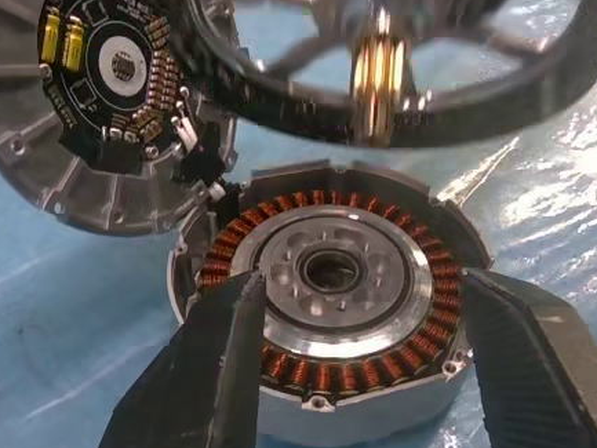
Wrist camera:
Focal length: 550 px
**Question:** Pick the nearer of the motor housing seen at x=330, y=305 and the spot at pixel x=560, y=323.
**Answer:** The spot at pixel x=560, y=323

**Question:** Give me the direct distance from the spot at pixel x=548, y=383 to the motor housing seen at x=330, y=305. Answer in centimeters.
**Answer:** About 8.7 centimeters

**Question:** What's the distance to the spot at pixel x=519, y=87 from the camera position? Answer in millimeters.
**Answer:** About 92 millimeters

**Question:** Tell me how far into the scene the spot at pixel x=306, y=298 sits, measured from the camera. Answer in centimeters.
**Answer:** About 15.2 centimeters

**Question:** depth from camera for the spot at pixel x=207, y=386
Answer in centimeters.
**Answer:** About 6.8 centimeters

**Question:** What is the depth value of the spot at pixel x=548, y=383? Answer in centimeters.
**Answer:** About 6.7 centimeters

